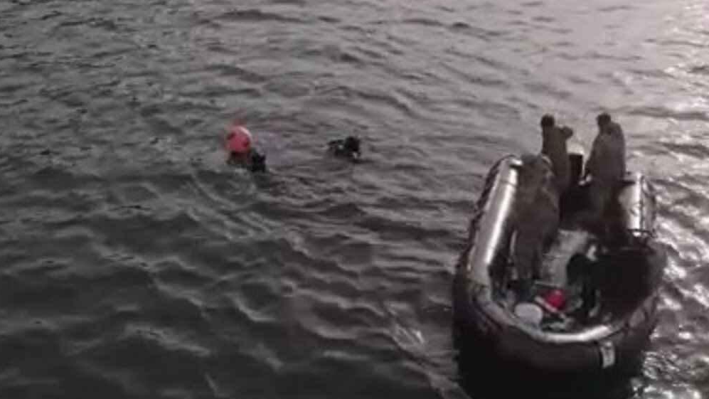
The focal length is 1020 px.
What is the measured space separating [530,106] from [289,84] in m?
5.88

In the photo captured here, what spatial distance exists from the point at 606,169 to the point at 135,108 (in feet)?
36.2

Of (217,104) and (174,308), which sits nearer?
(174,308)

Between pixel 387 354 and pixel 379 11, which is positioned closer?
pixel 387 354

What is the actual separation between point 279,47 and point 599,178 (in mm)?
11804

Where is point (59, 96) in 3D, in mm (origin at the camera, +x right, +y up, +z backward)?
(-6848, 2393, -23615)

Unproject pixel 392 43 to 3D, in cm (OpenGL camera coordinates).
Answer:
(104, 424, -2755)

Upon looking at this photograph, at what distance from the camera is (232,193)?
65.7ft

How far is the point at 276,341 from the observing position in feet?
51.6

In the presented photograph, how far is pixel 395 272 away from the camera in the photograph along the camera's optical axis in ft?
57.7

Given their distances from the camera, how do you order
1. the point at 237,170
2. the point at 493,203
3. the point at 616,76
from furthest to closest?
the point at 616,76
the point at 237,170
the point at 493,203

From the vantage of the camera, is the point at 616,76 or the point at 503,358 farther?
the point at 616,76

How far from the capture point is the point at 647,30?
28.6 m

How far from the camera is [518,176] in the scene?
17891 millimetres

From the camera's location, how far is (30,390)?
14.6 meters

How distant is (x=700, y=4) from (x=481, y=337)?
1983cm

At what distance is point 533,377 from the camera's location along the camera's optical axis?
14.0 metres

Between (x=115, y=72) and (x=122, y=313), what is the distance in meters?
10.2

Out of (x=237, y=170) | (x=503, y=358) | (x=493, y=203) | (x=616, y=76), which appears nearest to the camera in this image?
(x=503, y=358)

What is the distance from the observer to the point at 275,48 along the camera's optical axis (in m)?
27.1

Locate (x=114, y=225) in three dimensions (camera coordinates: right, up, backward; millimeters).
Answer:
(-4450, -474, -18822)

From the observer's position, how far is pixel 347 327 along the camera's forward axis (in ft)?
53.1

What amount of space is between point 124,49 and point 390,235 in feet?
36.5
